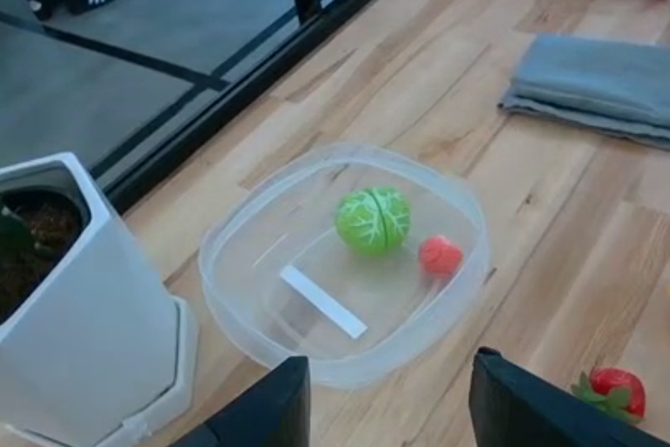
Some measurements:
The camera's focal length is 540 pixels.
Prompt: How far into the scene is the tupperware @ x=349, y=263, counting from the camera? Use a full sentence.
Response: Looking through the camera, the tupperware @ x=349, y=263 is about 39.2 cm away.

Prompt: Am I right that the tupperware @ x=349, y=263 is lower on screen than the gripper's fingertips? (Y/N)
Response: N.

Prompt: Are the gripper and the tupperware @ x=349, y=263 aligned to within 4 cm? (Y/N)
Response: N

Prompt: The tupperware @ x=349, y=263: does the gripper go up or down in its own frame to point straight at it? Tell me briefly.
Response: The gripper should go down.

